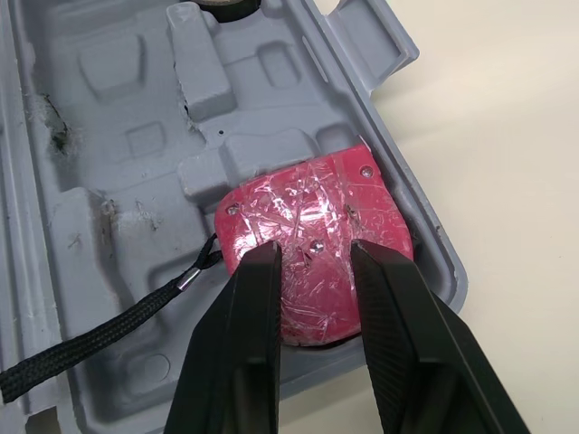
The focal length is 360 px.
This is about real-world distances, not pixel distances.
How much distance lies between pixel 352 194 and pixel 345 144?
0.102ft

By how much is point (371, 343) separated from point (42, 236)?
0.108 m

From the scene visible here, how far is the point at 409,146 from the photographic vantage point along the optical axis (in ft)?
0.469

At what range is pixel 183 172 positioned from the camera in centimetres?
12.7

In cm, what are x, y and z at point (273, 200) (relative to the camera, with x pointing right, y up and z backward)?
(-0.6, 0.6, -11.3)

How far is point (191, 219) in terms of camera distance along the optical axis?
12.8 centimetres

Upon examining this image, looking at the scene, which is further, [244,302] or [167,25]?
[167,25]

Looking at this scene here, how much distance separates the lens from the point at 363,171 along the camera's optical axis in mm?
117

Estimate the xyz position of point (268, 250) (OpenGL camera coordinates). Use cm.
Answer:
(-0.6, -0.8, -9.3)

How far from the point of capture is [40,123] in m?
0.131

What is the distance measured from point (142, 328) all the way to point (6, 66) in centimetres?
11.9

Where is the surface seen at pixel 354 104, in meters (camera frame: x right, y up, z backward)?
(0.024, 0.044, -0.133)

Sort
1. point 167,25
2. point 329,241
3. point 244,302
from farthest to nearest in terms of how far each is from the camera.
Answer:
point 167,25
point 329,241
point 244,302

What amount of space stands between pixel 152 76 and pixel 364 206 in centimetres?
10.8

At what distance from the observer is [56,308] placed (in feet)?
0.347

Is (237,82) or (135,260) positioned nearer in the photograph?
(135,260)

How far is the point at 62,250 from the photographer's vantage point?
0.374 ft

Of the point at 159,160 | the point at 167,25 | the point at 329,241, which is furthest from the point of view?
the point at 167,25

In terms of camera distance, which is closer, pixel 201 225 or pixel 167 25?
pixel 201 225

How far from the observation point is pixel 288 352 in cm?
10.2

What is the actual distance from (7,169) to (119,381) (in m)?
0.085

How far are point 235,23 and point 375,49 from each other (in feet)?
0.222

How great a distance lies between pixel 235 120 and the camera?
0.457ft
